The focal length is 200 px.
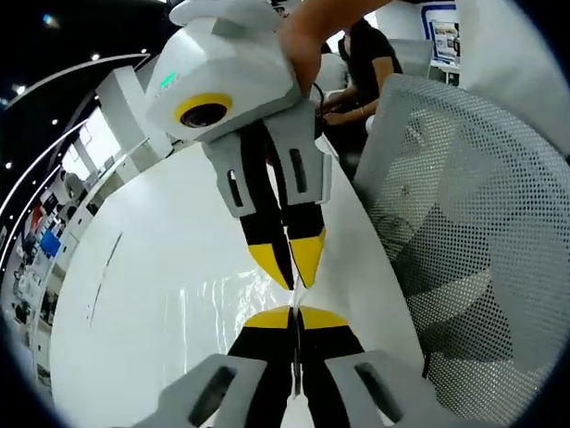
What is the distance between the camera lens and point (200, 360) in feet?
0.511

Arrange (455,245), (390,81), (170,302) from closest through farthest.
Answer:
(455,245) → (390,81) → (170,302)

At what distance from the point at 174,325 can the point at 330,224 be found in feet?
0.803

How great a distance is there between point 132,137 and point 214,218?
465.5 centimetres

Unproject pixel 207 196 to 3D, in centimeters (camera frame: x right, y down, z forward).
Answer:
(-15.7, -3.5, 37.5)

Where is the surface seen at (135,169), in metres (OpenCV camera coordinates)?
(-2.603, -0.763, 2.607)

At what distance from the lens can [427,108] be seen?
14.6cm

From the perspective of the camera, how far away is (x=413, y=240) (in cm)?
19.9

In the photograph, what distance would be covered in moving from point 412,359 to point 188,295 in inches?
10.48

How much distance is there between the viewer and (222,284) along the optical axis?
0.223 meters

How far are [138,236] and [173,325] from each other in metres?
0.285

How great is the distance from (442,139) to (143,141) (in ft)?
14.073

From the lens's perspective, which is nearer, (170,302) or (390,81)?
(390,81)

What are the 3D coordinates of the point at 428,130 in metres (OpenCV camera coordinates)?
(0.156, -0.092, 0.156)

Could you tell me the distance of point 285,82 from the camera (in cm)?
8.0

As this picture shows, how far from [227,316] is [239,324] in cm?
1.9

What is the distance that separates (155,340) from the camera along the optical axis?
180 mm

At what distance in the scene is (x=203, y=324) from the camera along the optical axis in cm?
18.9

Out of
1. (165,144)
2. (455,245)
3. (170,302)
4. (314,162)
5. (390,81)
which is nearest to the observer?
(314,162)

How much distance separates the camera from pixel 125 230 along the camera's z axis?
1.381ft

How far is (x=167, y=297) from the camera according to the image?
0.748 feet

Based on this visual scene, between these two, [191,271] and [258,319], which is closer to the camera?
[258,319]

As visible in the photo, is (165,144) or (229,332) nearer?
(229,332)
